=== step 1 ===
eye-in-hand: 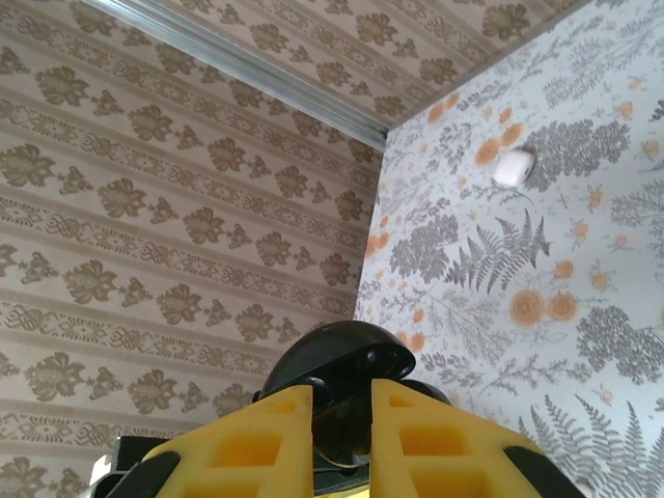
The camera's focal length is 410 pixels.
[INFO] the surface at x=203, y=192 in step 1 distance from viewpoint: 72 cm
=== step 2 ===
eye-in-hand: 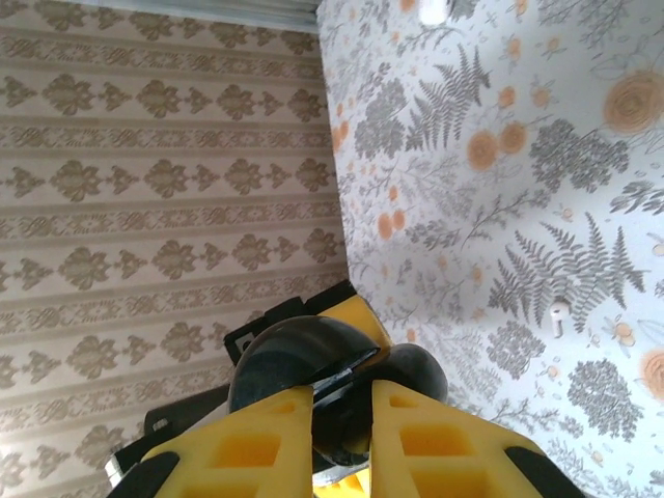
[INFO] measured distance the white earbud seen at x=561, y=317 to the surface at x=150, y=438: 33 cm
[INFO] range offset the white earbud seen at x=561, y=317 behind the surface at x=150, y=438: 18 cm
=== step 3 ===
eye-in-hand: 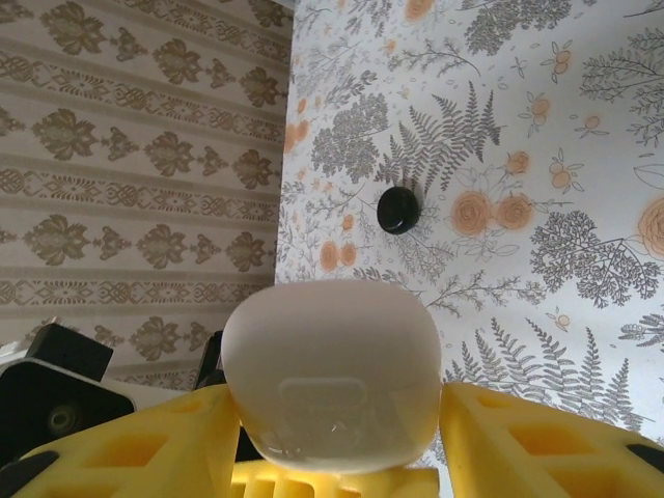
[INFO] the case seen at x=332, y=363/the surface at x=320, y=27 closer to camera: The case seen at x=332, y=363
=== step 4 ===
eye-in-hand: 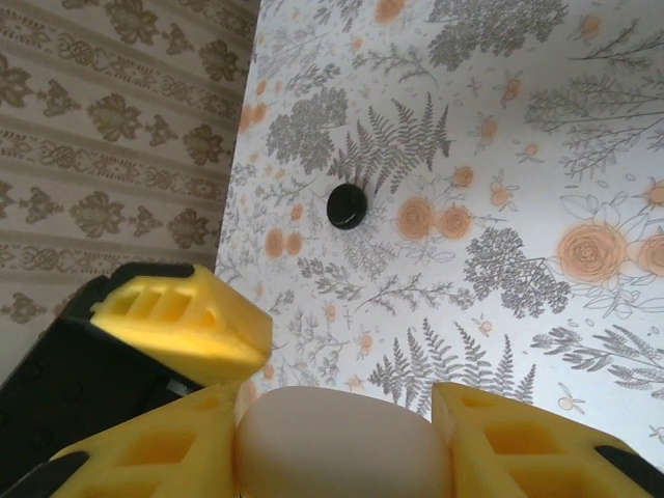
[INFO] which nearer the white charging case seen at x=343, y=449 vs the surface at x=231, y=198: The white charging case seen at x=343, y=449
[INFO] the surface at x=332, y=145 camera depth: 47 cm
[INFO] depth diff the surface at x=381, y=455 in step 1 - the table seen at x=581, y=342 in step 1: -32 cm
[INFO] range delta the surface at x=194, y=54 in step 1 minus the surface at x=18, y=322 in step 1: 18 cm
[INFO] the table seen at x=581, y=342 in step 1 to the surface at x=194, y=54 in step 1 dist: 76 cm
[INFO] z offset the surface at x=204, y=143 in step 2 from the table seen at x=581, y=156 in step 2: 41 cm
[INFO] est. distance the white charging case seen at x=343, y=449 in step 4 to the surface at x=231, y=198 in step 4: 59 cm
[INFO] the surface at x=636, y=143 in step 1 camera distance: 39 cm
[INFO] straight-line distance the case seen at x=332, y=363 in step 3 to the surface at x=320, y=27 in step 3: 60 cm
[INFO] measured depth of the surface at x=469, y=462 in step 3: 8 cm
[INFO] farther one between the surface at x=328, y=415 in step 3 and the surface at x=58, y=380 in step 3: The surface at x=58, y=380 in step 3
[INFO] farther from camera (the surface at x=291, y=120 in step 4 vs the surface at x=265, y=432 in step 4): The surface at x=291, y=120 in step 4
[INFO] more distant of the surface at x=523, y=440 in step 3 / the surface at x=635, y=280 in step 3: The surface at x=635, y=280 in step 3
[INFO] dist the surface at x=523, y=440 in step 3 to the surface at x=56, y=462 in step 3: 8 cm
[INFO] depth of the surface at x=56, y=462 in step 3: 6 cm
